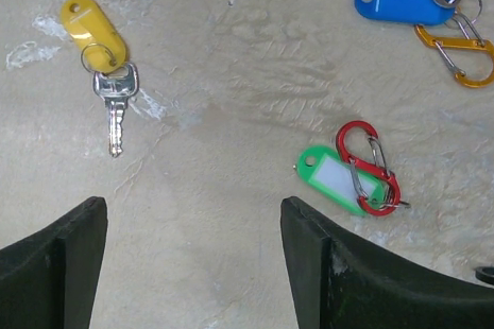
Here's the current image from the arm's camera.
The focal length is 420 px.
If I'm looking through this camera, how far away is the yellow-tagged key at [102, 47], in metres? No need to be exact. 0.23 metres.
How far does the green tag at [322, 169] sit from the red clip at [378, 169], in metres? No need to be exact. 0.03 metres.
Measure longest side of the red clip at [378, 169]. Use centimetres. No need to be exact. 5 centimetres.
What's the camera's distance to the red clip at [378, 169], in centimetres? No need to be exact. 21 centimetres.
